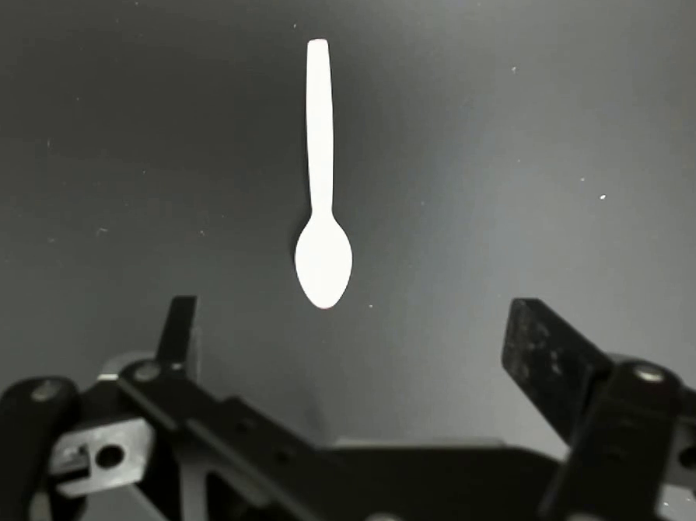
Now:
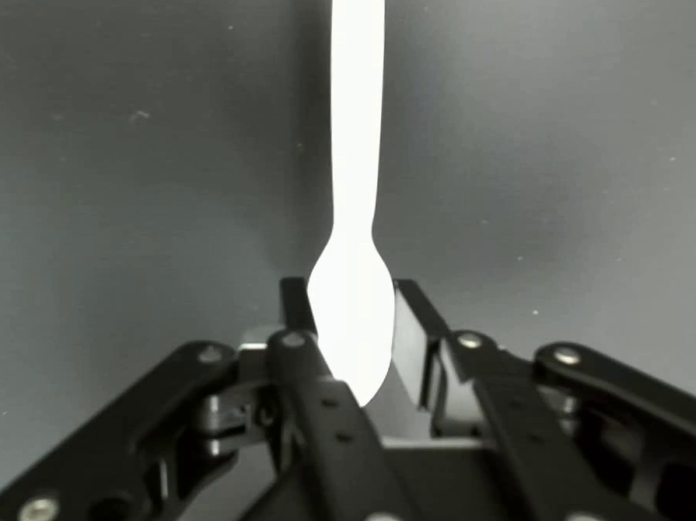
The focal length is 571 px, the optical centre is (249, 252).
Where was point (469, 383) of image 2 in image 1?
on the gripper
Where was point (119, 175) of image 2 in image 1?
[96, 267]
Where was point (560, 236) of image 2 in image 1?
[372, 258]
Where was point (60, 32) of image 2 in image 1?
[41, 191]
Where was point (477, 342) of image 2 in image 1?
on the gripper
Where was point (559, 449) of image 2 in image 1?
on the gripper
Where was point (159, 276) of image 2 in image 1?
[136, 324]
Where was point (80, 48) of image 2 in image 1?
[55, 198]
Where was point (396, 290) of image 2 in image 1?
moved
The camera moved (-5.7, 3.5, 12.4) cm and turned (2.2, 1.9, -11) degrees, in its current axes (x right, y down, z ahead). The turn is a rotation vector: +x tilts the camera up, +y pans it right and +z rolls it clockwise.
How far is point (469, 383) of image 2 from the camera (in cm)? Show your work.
Same point in image 1: it moves with the camera, so can't triangulate
Depth by eye ~ 10.8 cm
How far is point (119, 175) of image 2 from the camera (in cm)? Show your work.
Same point in image 1: (96, 267)
Lens distortion: small
With the camera's turn undone = (96, 267) rotated by (-2.2, -1.9, 11) degrees = (73, 257)
Disparity in y = 257 - 175 = 82 px
Pixels from centre = 257 - 252 = 5 px
Depth = (focal length * move down - pixels from centre * move ahead) / disparity = (571 * 3.5 - 5 * 12.4) / 82 = (1998.5 - 62) / 82 = 1936.5 / 82 = 23.6 cm
